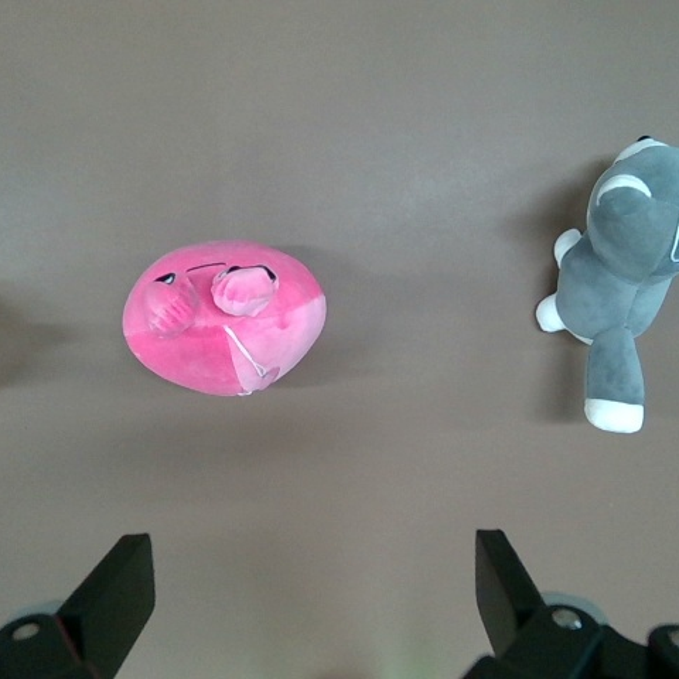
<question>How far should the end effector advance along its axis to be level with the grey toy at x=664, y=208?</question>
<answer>around 29.4 cm</answer>
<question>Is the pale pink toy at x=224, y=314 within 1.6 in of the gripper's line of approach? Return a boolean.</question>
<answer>false</answer>
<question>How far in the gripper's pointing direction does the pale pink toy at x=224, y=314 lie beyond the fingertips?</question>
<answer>around 28.5 cm</answer>
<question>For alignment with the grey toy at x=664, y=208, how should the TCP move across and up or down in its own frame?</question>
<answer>right by 26.9 cm, then up by 13.5 cm</answer>
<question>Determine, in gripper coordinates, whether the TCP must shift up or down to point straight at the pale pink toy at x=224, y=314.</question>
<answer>up</answer>
